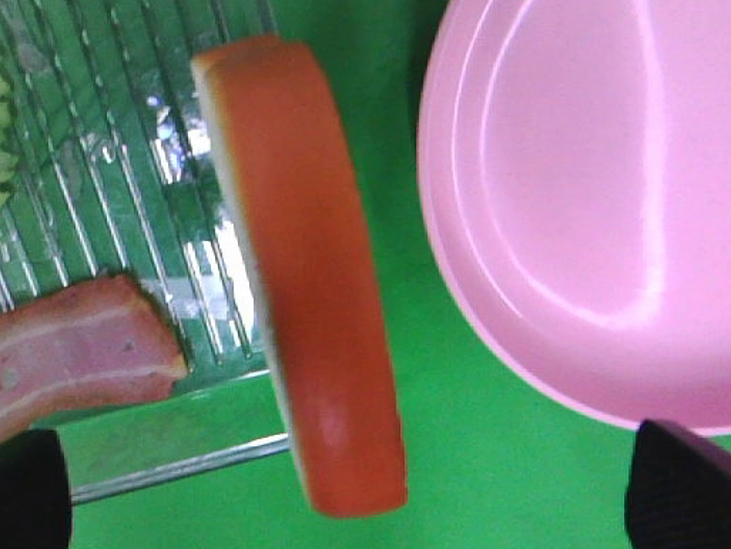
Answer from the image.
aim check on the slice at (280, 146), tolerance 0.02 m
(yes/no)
no
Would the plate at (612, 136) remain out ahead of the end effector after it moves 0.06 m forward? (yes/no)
yes
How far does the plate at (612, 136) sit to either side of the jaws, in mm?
right 93 mm
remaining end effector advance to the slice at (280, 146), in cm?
about 1.6 cm
